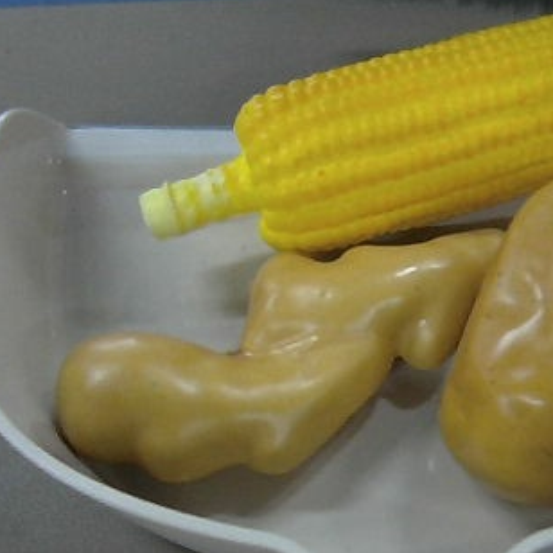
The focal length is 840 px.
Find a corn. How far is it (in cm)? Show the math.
Pixel: (498, 122)
Edges: (467, 33), (512, 198)
Size in the image = √((512 - 467)² + (198 - 33)²) = 171 px
True size ≈ 4.6 cm
Distance from the camera = focal length · true size / size in the image = 840 · 4.6 / 171 = 22.6 cm
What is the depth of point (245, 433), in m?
0.20
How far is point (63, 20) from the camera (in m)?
0.32
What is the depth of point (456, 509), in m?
0.21
